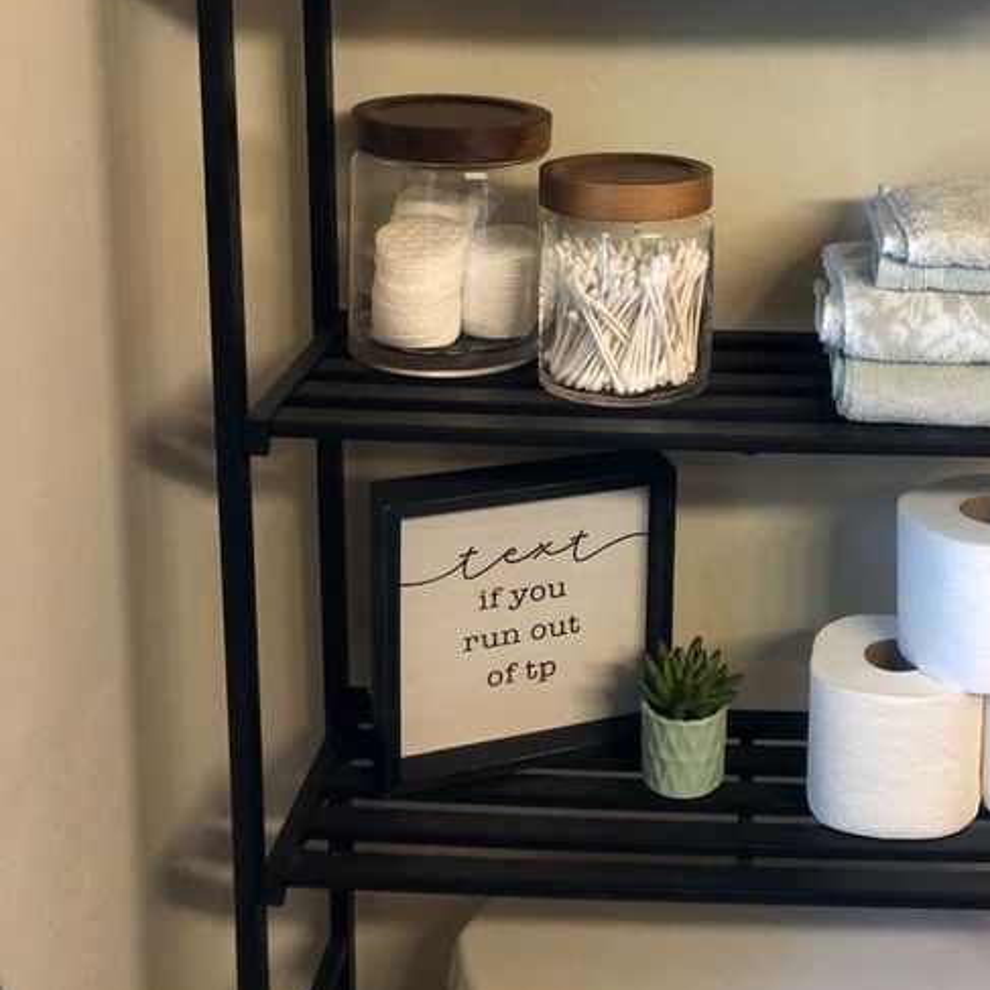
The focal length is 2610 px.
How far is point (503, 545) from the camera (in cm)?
166.8
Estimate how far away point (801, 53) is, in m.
1.75
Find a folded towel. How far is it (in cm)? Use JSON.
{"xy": [978, 324], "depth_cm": 156.3}
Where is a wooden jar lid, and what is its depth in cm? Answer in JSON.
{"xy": [452, 129], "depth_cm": 160.6}
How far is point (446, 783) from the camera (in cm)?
166.2
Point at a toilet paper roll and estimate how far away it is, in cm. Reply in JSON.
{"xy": [887, 738], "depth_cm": 159.7}
